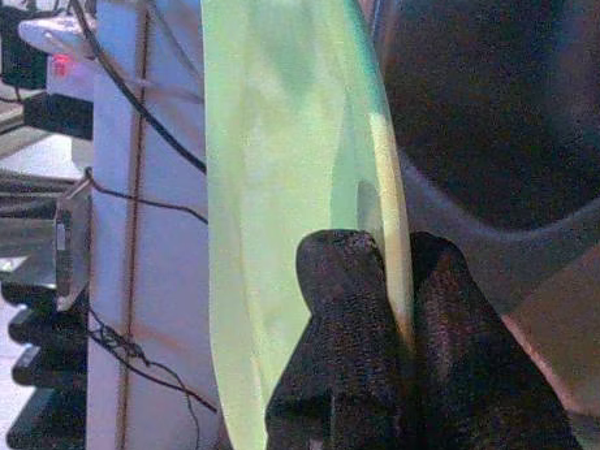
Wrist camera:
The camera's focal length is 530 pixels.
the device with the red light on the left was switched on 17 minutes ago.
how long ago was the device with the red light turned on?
17 minutes ago
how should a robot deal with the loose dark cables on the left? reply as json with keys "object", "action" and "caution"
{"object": "loose dark cables", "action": "steer around them, or lift gently if they must be moved", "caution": "don't snag or yank them"}
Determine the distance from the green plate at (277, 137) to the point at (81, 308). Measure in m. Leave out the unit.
0.468
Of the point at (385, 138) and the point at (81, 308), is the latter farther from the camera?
yes
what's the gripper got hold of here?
the rim of a green plate or shallow dish
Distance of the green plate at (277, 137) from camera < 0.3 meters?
yes
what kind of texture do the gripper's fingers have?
a fine, bumpy woven-looking texture
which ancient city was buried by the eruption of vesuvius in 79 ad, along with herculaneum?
pompeii
